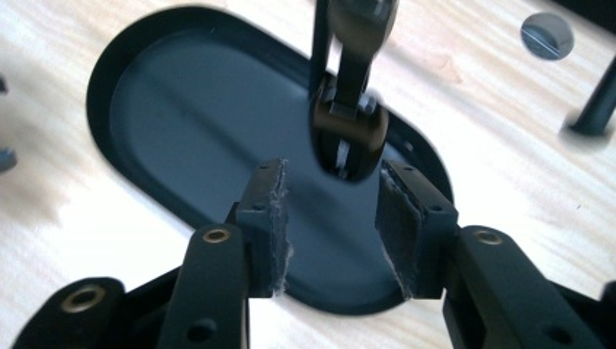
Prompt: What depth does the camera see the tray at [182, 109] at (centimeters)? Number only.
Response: 26.3

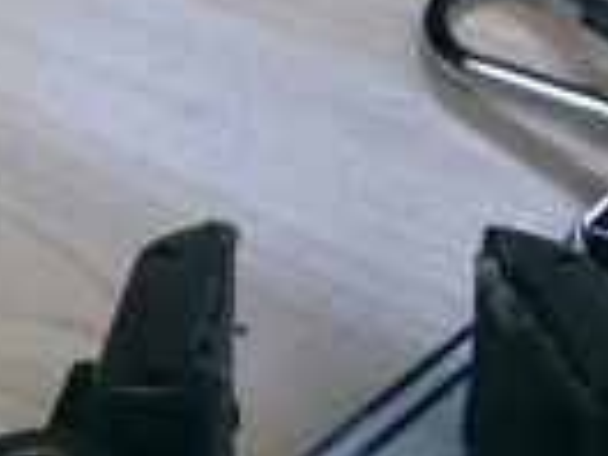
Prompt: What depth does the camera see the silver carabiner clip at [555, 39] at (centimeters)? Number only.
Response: 14.6

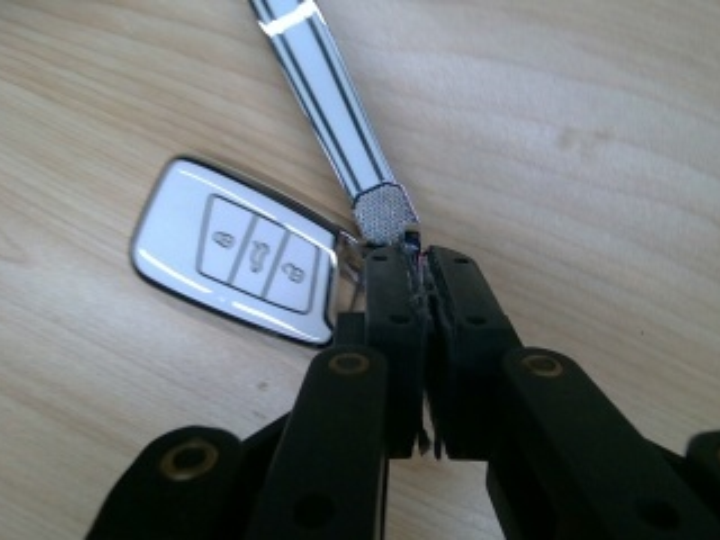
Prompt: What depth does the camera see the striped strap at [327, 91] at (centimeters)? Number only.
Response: 13.0

